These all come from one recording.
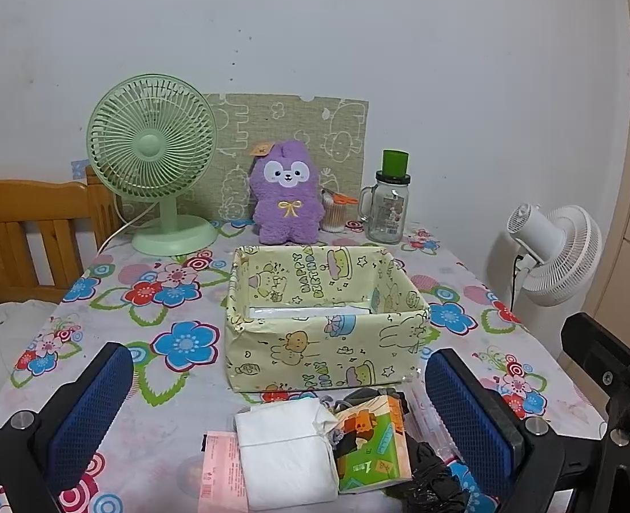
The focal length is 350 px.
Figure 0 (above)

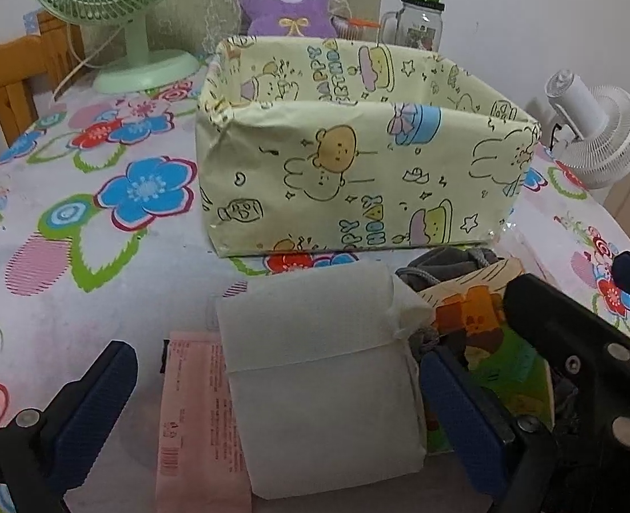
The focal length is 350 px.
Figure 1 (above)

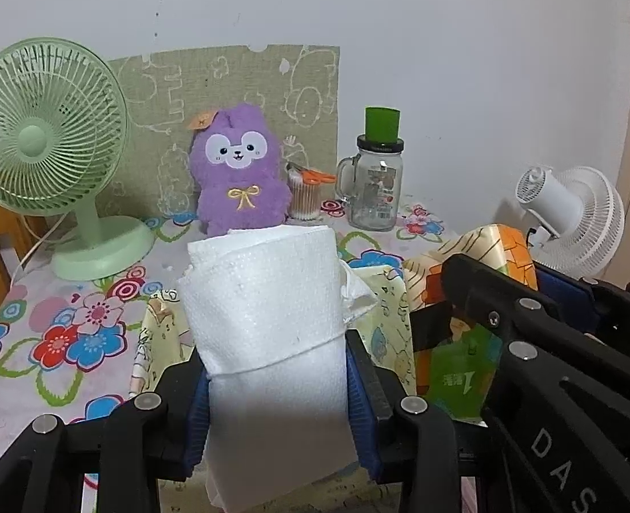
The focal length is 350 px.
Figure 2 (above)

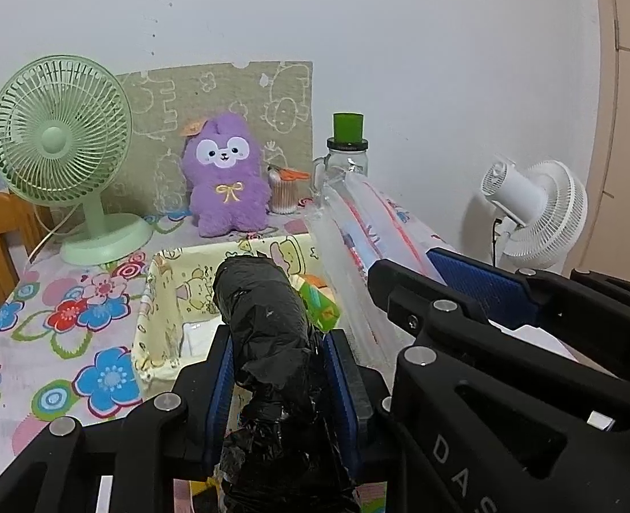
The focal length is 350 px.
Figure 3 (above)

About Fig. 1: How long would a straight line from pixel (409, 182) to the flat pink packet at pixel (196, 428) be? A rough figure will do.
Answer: Around 16 cm.
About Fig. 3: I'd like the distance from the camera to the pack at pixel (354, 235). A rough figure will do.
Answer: Depth: 16 cm.
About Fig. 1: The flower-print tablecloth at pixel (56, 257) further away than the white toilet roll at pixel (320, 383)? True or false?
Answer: true
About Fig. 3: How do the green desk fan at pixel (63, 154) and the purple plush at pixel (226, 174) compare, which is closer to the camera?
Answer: The nearer one is the green desk fan.
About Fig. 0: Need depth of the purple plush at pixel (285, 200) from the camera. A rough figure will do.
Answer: Somewhere near 67 cm.
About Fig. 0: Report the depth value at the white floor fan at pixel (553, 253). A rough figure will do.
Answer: The white floor fan at pixel (553, 253) sits about 77 cm away.
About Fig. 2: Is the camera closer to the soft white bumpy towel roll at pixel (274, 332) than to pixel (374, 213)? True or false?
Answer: true
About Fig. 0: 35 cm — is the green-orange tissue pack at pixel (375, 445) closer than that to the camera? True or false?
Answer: true
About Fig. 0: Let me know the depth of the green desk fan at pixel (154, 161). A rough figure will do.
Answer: It's 49 cm away.
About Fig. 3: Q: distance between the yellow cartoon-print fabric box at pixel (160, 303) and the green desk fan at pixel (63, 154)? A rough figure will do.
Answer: About 27 cm apart.
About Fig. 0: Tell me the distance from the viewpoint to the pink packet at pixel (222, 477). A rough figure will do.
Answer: About 24 cm from the camera.
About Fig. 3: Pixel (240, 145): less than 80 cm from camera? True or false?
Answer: true
